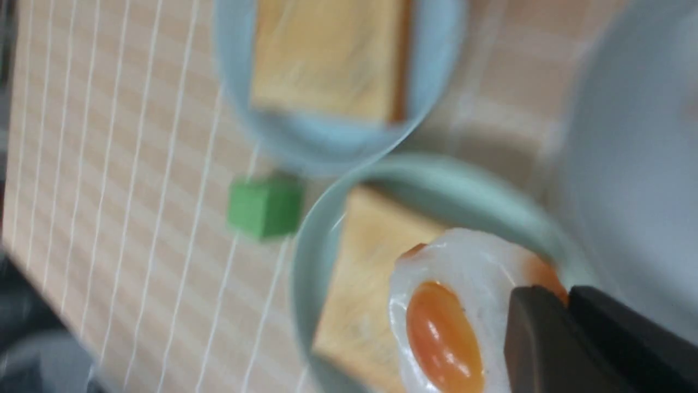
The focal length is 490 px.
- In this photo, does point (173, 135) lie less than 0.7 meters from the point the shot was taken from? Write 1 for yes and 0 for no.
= 1
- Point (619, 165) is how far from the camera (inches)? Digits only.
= 8.6
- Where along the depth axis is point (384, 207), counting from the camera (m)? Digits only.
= 0.272
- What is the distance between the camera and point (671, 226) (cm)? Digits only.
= 20.9
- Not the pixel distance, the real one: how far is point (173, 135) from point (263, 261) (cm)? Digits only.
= 14.4
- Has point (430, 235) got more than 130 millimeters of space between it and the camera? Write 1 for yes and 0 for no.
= 1
